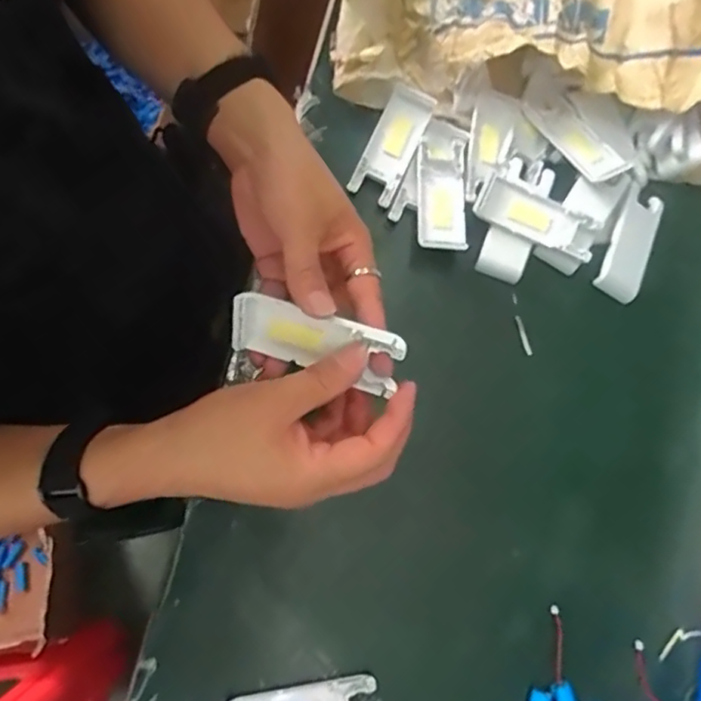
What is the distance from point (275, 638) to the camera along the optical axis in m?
0.434

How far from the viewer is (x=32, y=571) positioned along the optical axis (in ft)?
3.718

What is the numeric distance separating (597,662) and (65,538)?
31.00 inches

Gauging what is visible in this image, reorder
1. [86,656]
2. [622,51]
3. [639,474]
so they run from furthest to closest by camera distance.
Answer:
[86,656], [622,51], [639,474]

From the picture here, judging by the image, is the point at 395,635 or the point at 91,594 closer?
the point at 395,635

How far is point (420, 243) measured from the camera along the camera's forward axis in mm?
502

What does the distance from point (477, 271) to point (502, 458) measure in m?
0.159

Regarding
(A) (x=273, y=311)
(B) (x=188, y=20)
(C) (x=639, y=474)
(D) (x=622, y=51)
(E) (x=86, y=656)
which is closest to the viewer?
(A) (x=273, y=311)

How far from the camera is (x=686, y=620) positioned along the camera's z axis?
0.459 metres

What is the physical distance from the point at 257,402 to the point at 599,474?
11.53 inches

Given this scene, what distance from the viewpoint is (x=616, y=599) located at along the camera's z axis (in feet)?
1.507

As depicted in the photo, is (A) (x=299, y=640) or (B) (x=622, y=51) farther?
(B) (x=622, y=51)

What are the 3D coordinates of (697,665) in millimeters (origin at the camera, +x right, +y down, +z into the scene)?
(260, 236, 452)

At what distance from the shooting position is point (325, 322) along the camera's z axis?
1.153 ft

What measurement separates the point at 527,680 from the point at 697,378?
0.270 meters

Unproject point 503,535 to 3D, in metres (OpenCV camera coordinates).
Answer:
(0.120, 0.145, 0.474)

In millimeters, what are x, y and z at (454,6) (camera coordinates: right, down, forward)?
(93, -309, 543)

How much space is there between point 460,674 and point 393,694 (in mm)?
52

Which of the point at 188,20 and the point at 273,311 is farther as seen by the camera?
the point at 188,20

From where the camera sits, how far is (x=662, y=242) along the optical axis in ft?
1.739

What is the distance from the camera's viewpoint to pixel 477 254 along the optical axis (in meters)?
0.518

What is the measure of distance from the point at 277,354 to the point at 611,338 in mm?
295

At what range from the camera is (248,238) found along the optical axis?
1.310ft
